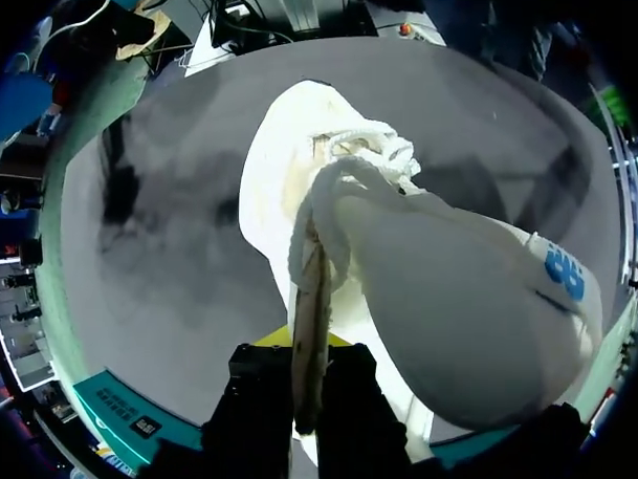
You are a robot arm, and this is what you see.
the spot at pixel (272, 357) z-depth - 7.9 cm.
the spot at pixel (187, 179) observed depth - 23.9 cm.
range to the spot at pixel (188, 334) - 24.6 cm.
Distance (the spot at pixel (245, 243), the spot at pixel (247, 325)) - 9.5 cm.
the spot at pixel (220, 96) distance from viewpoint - 23.1 cm.
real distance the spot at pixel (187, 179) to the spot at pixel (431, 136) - 29.5 cm.
